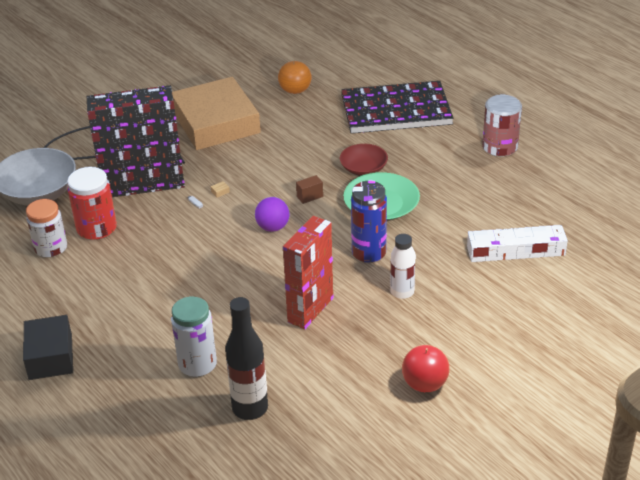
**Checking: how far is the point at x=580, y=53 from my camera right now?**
Close to 2.71m.

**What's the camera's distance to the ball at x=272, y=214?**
Approximately 2.20m.

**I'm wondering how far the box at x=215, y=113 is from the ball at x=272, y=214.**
Looks like 0.37m.

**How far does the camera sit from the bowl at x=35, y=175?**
It's roughly 2.39m from the lens.

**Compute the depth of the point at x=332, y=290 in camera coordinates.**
2.08m from the camera.

